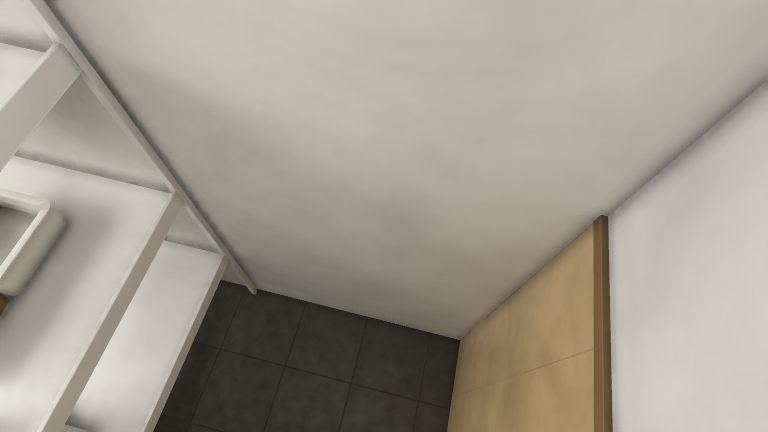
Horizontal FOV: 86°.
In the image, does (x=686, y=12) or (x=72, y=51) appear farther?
(x=72, y=51)

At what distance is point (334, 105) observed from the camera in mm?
698

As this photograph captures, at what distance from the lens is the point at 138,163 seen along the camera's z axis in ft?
3.524

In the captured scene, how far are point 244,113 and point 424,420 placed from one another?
149.3 cm

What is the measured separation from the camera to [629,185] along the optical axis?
699 millimetres

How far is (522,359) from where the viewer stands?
3.394 ft

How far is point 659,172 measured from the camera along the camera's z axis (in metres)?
0.655

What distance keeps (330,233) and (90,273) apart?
61.2 centimetres

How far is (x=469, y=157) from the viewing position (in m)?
0.734

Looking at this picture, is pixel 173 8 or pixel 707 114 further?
pixel 173 8

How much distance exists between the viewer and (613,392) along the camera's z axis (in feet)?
2.097

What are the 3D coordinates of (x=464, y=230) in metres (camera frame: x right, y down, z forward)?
(0.191, 0.034, 0.975)

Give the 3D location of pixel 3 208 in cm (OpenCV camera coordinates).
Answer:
(-101.9, -2.0, 110.1)

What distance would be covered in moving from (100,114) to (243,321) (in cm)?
120.9

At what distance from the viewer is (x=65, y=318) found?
98.6 cm

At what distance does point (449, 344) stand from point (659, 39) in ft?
5.325

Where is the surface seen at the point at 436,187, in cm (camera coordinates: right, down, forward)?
(10.8, -5.8, 84.3)

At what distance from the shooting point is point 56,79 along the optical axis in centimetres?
68.6

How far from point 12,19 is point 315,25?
0.560 meters

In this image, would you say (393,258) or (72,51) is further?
(393,258)

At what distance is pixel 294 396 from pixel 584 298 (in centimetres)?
137.8

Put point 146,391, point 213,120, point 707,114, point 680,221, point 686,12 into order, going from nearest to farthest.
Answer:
point 686,12 < point 707,114 < point 680,221 < point 213,120 < point 146,391

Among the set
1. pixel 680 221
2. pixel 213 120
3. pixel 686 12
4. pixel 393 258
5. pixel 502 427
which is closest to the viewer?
pixel 686 12
